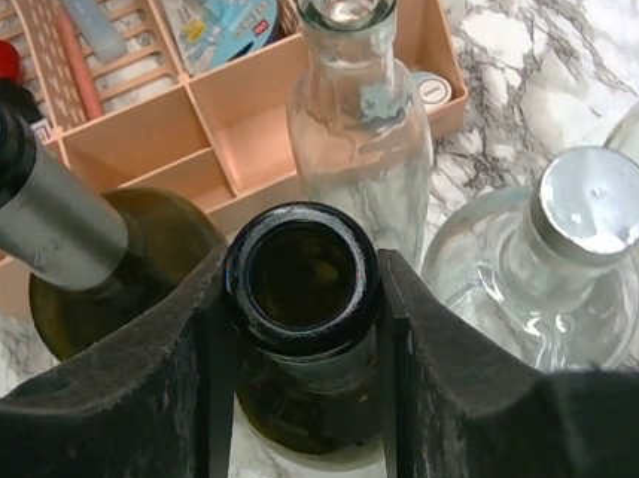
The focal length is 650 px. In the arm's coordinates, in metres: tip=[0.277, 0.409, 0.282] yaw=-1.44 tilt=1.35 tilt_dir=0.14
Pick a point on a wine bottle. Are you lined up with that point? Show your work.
Wine bottle: at (303, 271)
Spot straight below the gripper: (313, 261)
Gap right in the image ≈ -0.001 m
Gap up in the image ≈ -0.008 m
Image right, in the arm's axes = (cos(yaw), sin(yaw)) = (cos(-1.44), sin(-1.44)) = (0.130, -0.991)
Image up, in the arm's axes = (-sin(yaw), cos(yaw)) = (0.991, 0.130)
Move = gap right × image right + gap up × image up = -0.001 × (0.130, -0.991) + (-0.008) × (0.991, 0.130) = (-0.008, 0.000) m
Goal = tip + move = (0.277, 0.409) + (-0.008, 0.000) = (0.269, 0.409) m
Length of the move = √((-0.008)² + 0.000²) = 0.008 m
Lined up (within 0.02 m)? 0.008 < 0.02, so yes
